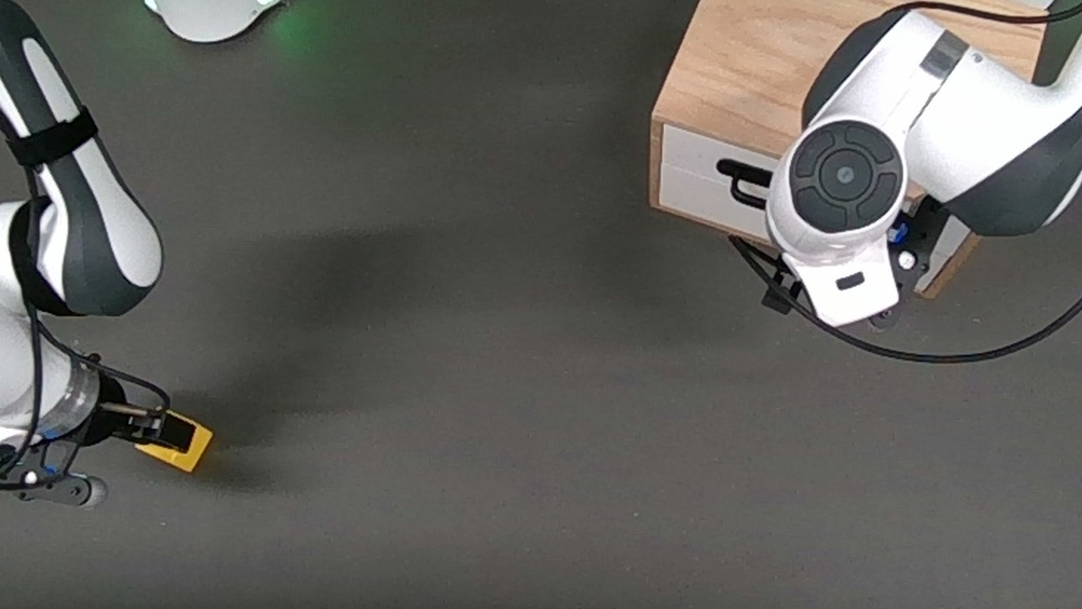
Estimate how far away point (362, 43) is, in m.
1.257
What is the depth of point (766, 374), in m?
1.077
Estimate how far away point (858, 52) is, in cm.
62.8
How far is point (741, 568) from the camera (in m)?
1.010
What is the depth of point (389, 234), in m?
1.160
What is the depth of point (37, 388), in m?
0.781
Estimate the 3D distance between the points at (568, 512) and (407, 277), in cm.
33.8
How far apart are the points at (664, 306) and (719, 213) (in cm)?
12.4
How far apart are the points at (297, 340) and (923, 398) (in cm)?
71.0
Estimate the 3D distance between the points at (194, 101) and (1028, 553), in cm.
111.9
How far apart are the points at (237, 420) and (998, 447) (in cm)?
83.8
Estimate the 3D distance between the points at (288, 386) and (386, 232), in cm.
21.5
